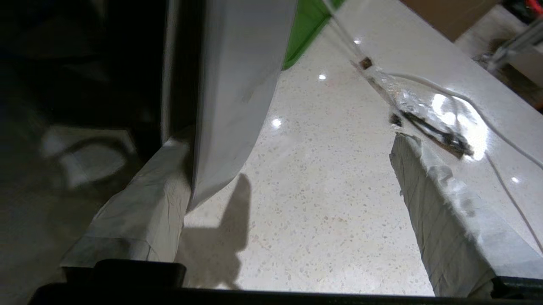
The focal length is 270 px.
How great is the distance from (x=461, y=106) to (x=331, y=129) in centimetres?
27.8

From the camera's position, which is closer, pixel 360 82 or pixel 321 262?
pixel 321 262

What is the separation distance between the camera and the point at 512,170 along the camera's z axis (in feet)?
1.481

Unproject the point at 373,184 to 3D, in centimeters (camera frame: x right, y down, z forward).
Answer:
(13.3, 4.1, 35.6)

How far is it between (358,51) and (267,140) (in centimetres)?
23.6

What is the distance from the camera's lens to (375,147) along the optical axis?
0.384 metres

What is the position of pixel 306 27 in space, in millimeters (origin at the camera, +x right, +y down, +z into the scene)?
(52, -192, 415)

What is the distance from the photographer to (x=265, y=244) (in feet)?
0.893

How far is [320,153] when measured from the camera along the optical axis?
1.149 feet

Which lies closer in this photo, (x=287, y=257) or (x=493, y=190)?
(x=287, y=257)

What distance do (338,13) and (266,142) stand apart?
0.292 m

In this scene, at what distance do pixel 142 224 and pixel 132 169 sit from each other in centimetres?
20.9

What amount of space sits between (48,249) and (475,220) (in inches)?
11.07

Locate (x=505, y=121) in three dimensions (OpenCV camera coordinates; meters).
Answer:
(0.436, -0.058, 0.502)

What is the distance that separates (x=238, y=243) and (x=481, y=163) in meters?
0.413

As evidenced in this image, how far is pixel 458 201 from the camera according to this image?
3.42 inches

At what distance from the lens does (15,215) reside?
221 millimetres

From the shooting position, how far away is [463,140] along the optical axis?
1.436 ft

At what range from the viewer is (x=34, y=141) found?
242mm

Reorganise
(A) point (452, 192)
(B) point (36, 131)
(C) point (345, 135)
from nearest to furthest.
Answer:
(A) point (452, 192) < (B) point (36, 131) < (C) point (345, 135)

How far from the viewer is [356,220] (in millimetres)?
324

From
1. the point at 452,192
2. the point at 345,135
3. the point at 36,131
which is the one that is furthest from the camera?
the point at 345,135

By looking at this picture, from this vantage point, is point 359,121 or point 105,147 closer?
point 105,147
